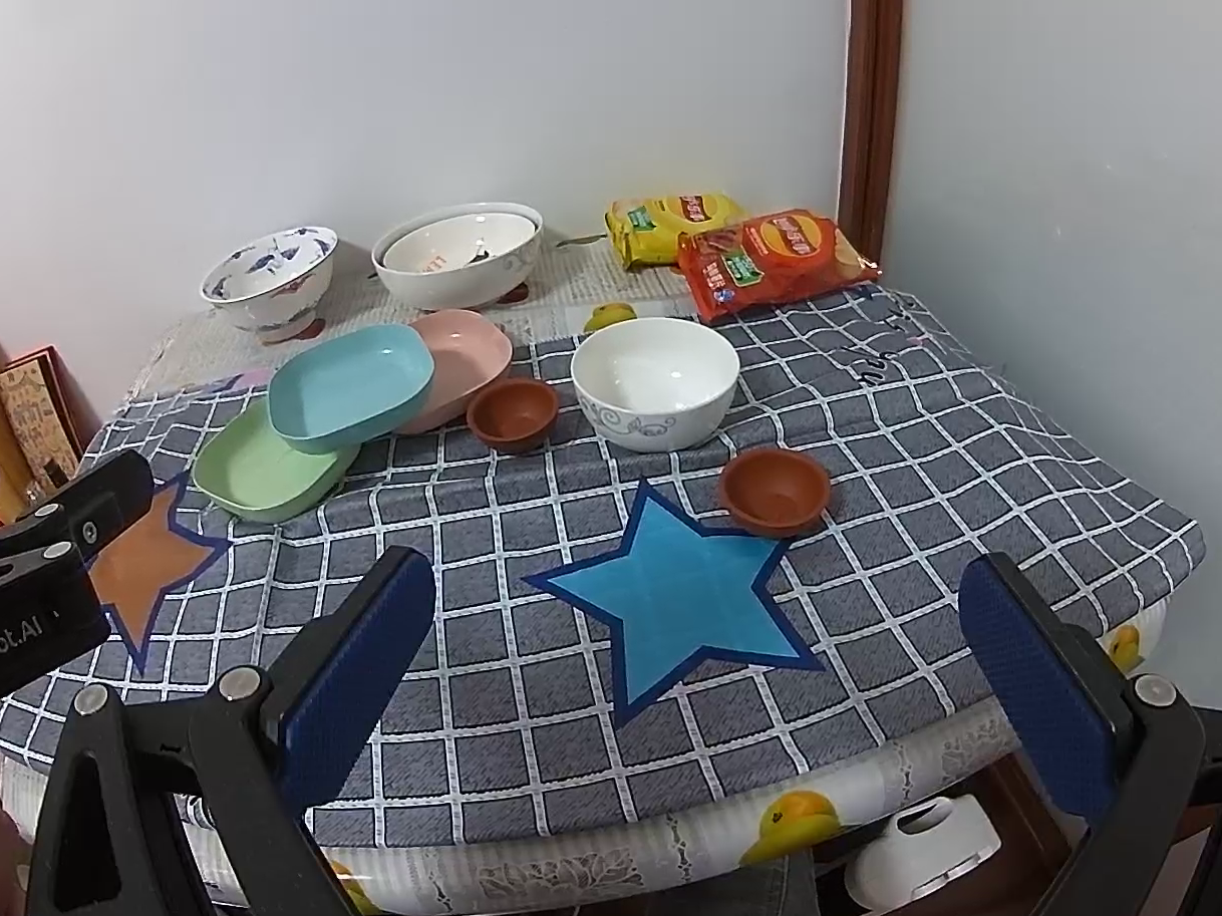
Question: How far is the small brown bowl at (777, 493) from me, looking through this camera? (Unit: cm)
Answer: 41.2 cm

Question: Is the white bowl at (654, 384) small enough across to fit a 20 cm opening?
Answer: Yep

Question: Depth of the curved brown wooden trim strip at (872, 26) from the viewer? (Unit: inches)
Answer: 27.3 in

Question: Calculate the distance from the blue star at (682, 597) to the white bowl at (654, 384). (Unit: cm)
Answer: 19.0 cm

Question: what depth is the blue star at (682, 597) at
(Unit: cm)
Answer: 35.0 cm

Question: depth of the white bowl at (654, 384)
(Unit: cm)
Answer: 49.1 cm

